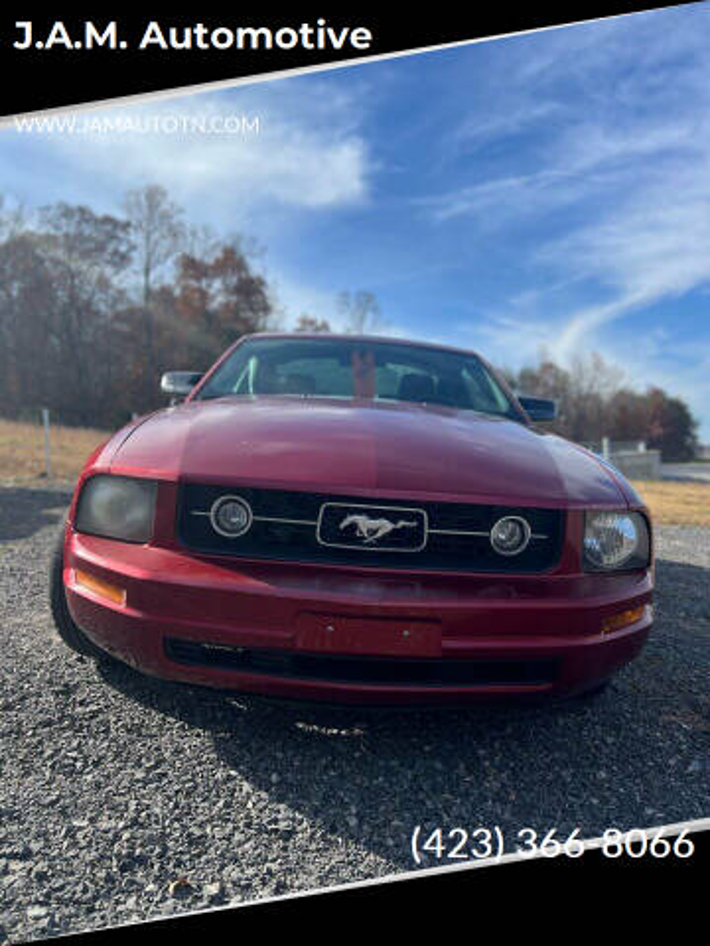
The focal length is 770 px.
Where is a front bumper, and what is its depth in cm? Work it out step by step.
Pixel: (355, 627)
Opposite edges: (71, 608), (639, 643)
Size in pixels = √((639 - 71)² + (643 - 608)²) = 569 px
Physical size ≈ 164.5 cm
Distance = focal length × physical size / size in pixels = 770 × 164.5 / 569 = 222.6 cm
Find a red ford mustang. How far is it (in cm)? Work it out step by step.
Pixel: (354, 531)
Opposite edges: (70, 513), (649, 554)
Size in pixels = √((649 - 70)² + (554 - 513)²) = 580 px
Physical size ≈ 175.9 cm
Distance = focal length × physical size / size in pixels = 770 × 175.9 / 580 = 233.5 cm
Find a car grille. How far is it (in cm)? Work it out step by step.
Pixel: (365, 669)
Opposite edges: (168, 657), (555, 676)
Size in pixels = √((555 - 168)² + (676 - 657)²) = 387 px
Physical size ≈ 112.7 cm
Distance = focal length × physical size / size in pixels = 770 × 112.7 / 387 = 224.2 cm
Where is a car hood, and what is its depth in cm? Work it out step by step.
Pixel: (363, 450)
Opposite edges: (127, 438), (612, 473)
Size in pixels = √((612 - 127)² + (473 - 438)²) = 486 px
Physical size ≈ 158.6 cm
Distance = focal length × physical size / size in pixels = 770 × 158.6 / 486 = 251.3 cm
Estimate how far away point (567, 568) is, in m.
2.360
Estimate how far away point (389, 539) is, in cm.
230.7
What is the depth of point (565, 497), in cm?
241.2
